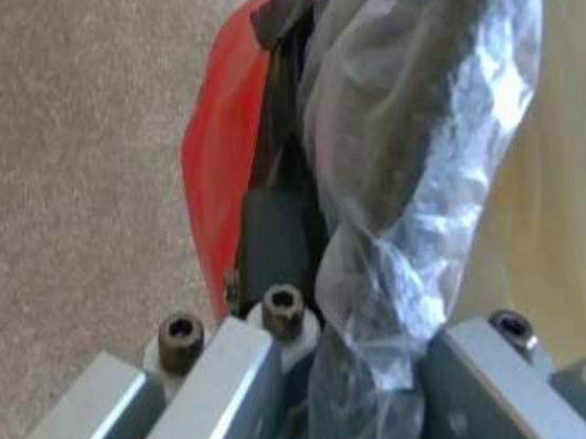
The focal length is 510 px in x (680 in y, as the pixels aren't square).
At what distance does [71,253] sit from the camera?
367 mm

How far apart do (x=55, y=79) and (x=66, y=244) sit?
0.313 feet

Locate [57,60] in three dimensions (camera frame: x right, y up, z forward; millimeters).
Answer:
(-182, 92, 377)

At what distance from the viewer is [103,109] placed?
1.298 ft

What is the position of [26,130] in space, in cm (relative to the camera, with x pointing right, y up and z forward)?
(-19.4, 4.9, 35.7)

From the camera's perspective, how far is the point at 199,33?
0.463 meters

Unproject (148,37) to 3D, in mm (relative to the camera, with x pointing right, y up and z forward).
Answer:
(-126, 119, 429)

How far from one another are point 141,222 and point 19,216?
92 mm

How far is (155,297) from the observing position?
15.90 inches

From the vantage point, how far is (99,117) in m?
0.393

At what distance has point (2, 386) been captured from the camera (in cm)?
32.8

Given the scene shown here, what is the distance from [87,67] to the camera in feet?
1.284

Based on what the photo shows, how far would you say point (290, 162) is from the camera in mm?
134

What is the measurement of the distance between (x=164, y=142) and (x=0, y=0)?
0.147 meters

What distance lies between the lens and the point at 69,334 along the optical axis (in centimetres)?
35.8
